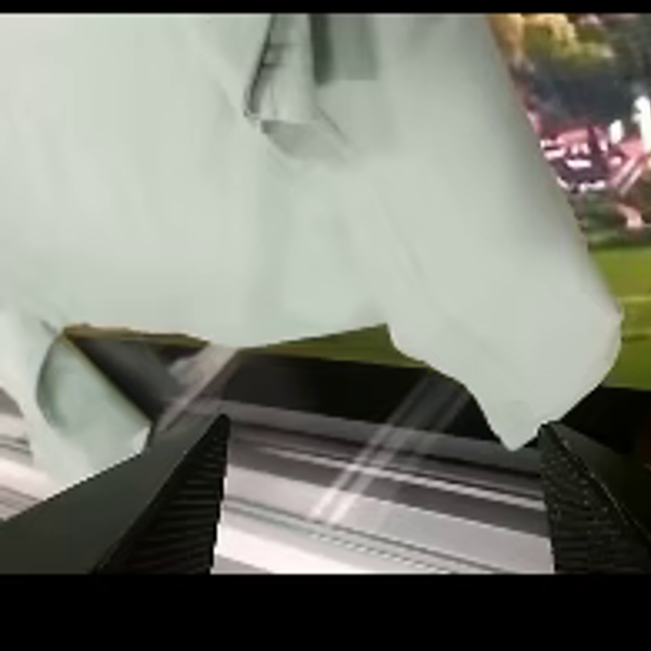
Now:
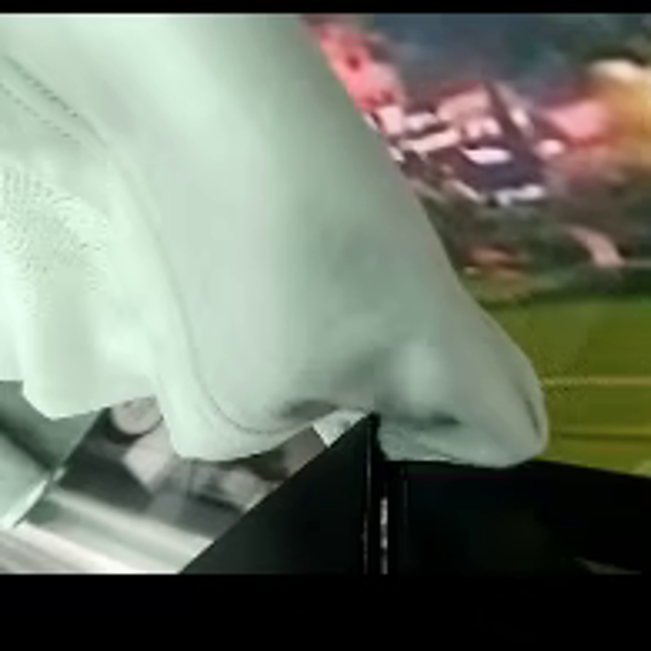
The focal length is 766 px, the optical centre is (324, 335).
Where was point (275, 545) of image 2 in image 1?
on the gripper
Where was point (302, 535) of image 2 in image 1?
on the gripper
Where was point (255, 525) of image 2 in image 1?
on the gripper
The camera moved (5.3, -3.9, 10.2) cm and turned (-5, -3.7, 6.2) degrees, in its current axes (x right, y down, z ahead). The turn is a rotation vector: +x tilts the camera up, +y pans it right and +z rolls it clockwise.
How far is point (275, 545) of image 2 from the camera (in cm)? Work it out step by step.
Same point in image 1: it moves with the camera, so can't triangulate
Depth by eye ~ 11.0 cm
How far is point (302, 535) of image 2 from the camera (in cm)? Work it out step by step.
Same point in image 1: it moves with the camera, so can't triangulate
Depth by eye ~ 11.3 cm
